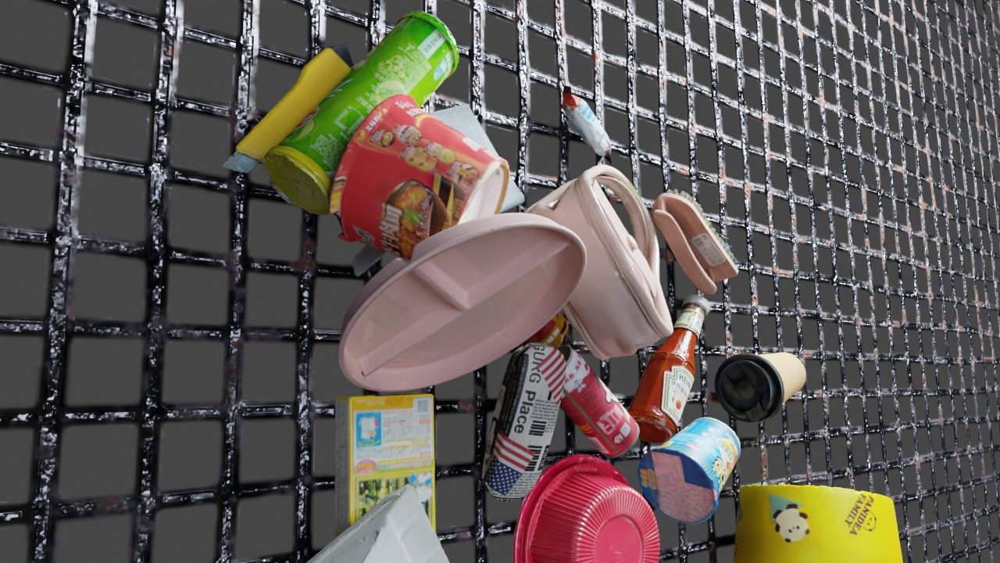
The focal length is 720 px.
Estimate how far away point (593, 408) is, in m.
0.760
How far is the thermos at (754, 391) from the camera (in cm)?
97.6
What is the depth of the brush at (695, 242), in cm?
92.5
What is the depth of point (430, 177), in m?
0.563
